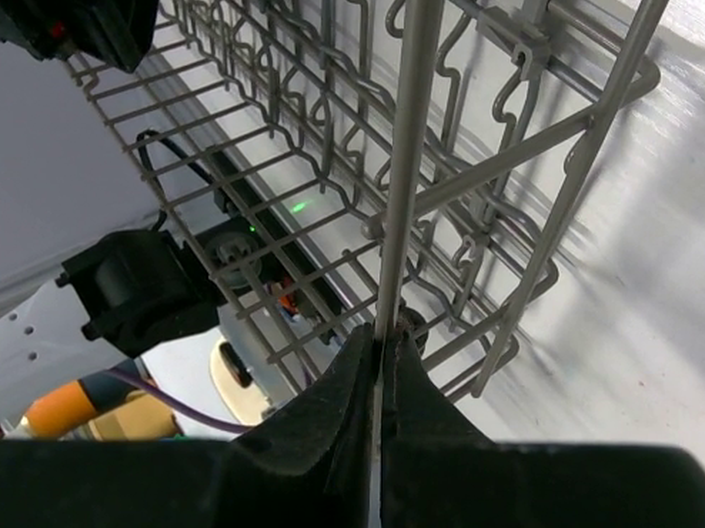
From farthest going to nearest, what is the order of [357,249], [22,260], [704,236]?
1. [22,260]
2. [357,249]
3. [704,236]

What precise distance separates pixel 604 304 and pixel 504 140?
0.228 ft

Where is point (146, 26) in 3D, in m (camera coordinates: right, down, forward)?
(-0.102, -0.118, 0.288)

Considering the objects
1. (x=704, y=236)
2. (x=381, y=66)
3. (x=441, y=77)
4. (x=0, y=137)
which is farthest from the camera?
(x=0, y=137)

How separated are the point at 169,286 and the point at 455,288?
9.09 inches

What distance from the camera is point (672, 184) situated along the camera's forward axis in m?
0.151

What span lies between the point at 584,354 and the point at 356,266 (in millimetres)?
137

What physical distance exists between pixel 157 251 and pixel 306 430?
37.3 cm

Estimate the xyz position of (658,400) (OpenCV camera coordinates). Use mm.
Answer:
(111, 50, 194)

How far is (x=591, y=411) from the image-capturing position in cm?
23.1

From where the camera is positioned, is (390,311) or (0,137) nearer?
(390,311)

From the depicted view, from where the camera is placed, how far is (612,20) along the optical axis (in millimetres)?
143

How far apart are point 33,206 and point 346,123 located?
1.687 feet

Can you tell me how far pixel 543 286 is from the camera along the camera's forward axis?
215 millimetres

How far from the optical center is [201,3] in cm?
37.8

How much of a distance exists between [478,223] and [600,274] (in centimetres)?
5.7

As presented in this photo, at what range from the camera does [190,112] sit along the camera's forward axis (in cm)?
51.8

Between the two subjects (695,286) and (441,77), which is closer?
(695,286)

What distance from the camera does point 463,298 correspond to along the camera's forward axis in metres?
0.268

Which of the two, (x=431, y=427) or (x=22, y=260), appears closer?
(x=431, y=427)

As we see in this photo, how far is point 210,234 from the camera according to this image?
451 millimetres

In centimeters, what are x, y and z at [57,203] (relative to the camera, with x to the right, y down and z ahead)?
(-34.0, -7.0, 68.0)

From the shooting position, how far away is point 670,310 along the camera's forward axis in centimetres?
17.1
